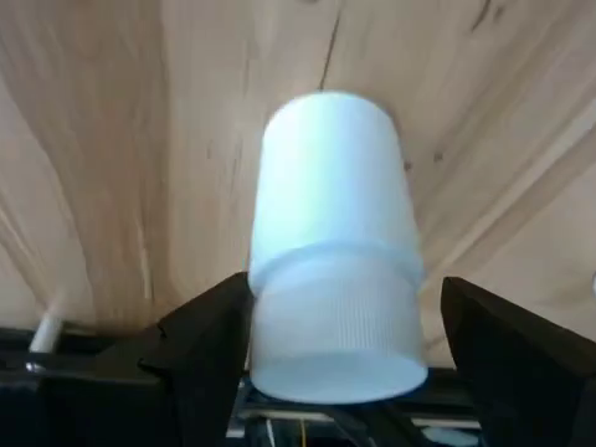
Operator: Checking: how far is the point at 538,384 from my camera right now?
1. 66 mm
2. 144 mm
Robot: 1
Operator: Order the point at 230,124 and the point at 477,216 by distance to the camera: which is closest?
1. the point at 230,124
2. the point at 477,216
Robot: 1
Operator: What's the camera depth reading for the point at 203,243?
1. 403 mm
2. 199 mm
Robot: 2
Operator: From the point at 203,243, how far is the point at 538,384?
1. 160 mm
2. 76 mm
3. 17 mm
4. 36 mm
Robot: 1
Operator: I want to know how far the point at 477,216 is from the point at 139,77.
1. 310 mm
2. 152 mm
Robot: 2
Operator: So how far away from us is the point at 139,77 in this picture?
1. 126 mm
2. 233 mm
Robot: 1
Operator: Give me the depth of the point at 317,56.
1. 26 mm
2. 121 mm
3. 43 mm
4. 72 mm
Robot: 2
